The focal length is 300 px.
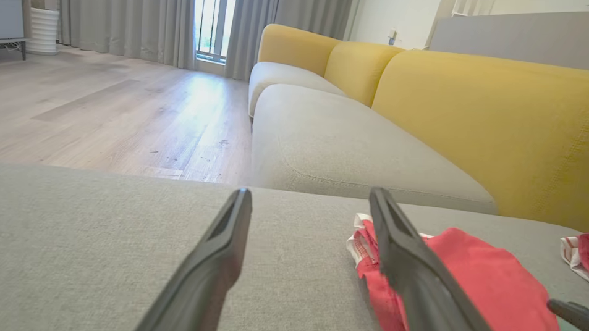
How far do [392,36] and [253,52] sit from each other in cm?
176.4

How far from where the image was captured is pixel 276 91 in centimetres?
134.7

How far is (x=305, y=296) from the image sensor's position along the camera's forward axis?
235 millimetres

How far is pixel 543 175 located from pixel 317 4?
328.1 centimetres

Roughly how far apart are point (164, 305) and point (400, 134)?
40.30 inches

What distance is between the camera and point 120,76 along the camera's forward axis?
95.48 inches

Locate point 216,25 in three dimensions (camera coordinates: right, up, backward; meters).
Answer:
(-0.893, 1.600, -3.511)

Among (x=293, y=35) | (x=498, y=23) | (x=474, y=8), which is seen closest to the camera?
(x=498, y=23)

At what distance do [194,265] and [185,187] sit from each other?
0.33 meters

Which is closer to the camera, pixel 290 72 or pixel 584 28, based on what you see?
pixel 584 28

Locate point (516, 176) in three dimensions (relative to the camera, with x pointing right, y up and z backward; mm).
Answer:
(552, -28, -715)

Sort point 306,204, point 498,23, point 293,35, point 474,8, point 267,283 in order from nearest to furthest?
point 267,283
point 306,204
point 498,23
point 474,8
point 293,35

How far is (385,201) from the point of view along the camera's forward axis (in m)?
0.10

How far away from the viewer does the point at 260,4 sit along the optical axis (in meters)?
3.31

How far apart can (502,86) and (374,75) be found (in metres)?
0.94

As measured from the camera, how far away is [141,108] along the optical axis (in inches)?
70.99

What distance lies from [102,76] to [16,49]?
0.90 metres

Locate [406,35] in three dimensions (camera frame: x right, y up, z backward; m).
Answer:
(0.763, 0.884, -2.027)

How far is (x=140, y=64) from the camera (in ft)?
10.25

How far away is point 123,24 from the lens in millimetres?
3232

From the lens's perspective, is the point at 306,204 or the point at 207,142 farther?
the point at 207,142

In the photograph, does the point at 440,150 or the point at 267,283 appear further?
the point at 440,150

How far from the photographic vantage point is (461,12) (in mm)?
1699
